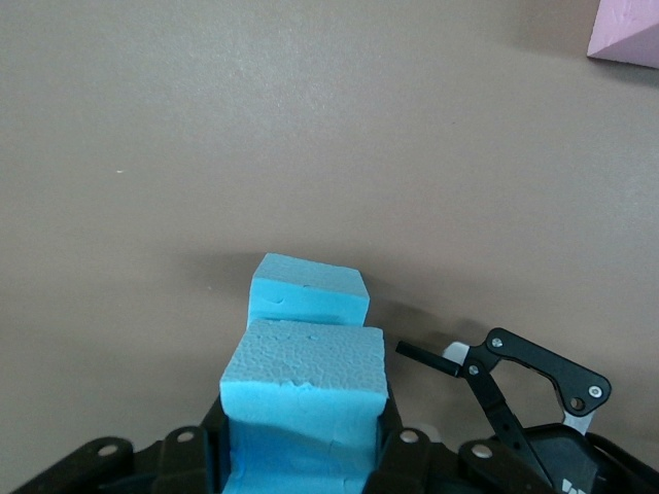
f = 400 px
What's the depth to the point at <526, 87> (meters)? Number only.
0.237
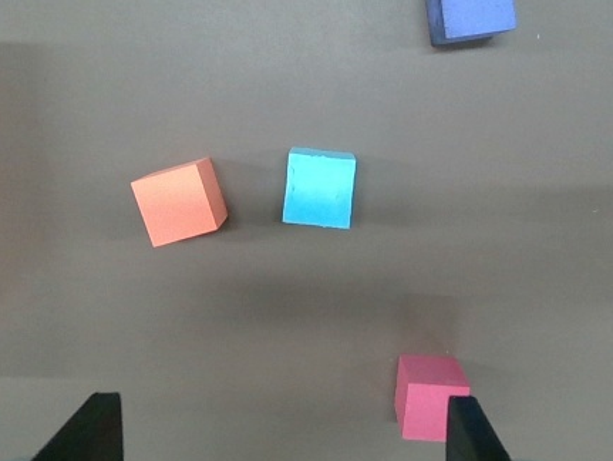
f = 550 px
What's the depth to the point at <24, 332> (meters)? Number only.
0.575
